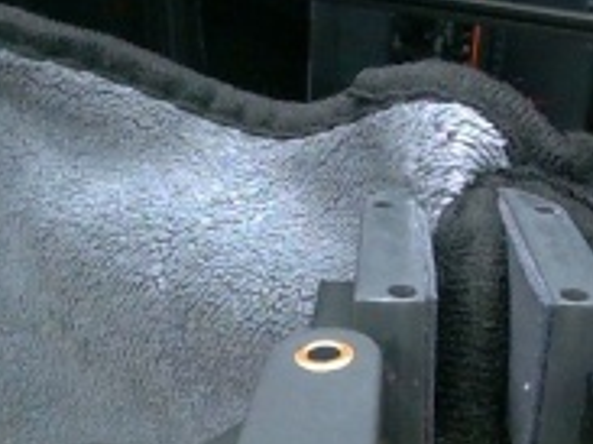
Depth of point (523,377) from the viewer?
~0.081 m.
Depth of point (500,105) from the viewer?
~0.099 m.
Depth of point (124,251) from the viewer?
~0.157 m.
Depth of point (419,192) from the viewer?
~0.104 m.
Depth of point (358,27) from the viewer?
~1.540 m.
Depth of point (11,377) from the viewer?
~0.172 m.
